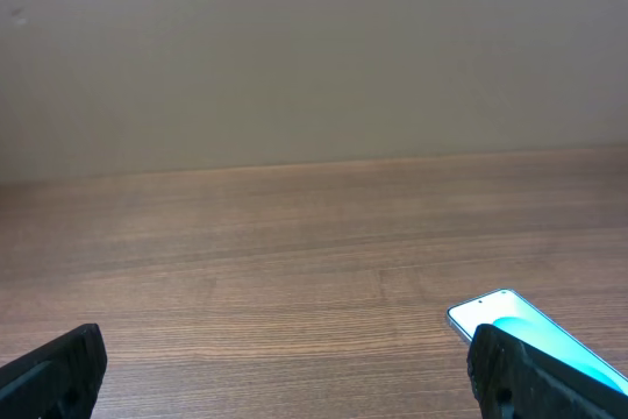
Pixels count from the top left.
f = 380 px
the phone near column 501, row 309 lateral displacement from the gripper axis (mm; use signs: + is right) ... 175
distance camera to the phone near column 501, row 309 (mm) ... 310
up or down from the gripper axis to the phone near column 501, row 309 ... down
